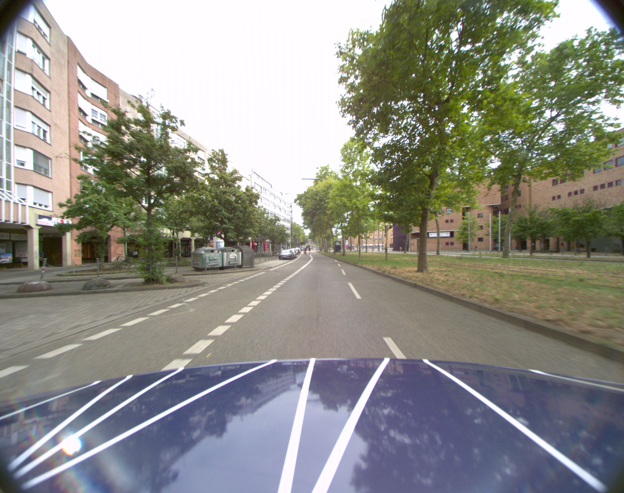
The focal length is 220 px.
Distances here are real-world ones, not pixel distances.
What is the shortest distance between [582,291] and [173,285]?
15026mm

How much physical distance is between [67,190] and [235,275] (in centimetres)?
1879

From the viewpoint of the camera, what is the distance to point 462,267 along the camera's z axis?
16422 millimetres

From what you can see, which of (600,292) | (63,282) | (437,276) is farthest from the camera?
(63,282)

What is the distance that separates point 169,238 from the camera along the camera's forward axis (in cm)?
948

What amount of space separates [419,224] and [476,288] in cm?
469

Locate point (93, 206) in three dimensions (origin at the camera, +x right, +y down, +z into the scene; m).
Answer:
(-12.51, -2.42, 12.46)

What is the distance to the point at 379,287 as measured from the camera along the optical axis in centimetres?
944

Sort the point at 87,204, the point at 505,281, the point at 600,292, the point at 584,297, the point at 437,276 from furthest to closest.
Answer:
the point at 87,204 → the point at 437,276 → the point at 505,281 → the point at 600,292 → the point at 584,297

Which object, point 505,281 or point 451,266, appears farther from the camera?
point 451,266

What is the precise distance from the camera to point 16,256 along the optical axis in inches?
717

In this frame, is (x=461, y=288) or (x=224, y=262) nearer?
(x=461, y=288)

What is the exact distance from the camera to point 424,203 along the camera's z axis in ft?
29.4

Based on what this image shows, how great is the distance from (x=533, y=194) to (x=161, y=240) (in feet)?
253

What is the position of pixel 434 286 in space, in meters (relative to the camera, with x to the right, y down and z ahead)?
(4.34, 1.35, 7.84)

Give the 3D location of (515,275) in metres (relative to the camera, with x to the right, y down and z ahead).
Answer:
(10.48, 1.34, 11.36)

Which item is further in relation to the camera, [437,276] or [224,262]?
[224,262]

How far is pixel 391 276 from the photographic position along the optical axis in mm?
11287

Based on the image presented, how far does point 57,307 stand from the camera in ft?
22.0

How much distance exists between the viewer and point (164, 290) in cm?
883

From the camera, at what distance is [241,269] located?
666 inches

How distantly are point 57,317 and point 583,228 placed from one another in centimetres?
3960

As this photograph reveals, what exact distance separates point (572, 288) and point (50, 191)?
1255 inches
